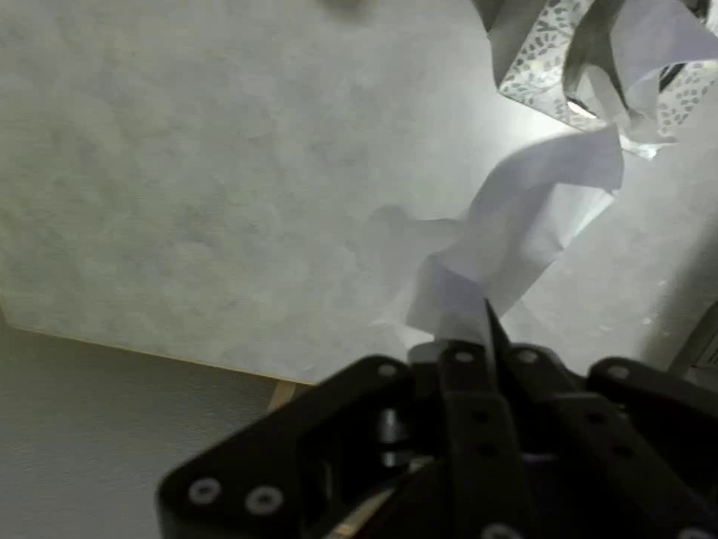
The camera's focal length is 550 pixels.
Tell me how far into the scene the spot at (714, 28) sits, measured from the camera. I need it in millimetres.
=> 305
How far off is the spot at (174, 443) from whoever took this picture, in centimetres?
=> 79.7
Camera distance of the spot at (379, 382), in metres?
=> 0.115
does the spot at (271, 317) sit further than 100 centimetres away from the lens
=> no
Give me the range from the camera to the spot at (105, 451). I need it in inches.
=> 31.0
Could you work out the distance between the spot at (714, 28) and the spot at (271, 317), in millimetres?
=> 524
